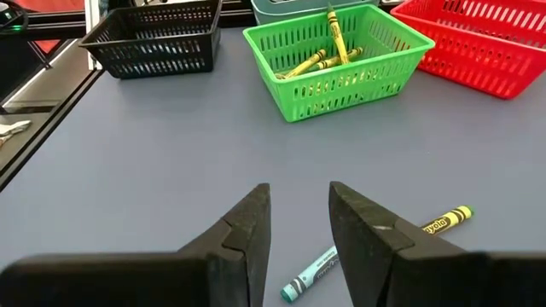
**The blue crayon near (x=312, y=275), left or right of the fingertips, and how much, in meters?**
right: 0.013 m

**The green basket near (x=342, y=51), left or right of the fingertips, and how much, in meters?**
right: 0.064 m

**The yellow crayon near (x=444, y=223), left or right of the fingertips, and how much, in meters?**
right: 0.102 m

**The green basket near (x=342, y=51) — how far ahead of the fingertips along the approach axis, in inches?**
8.7 in

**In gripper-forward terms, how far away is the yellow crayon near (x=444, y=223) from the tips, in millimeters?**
59 mm

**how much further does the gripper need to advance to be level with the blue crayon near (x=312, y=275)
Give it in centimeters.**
3.5 cm

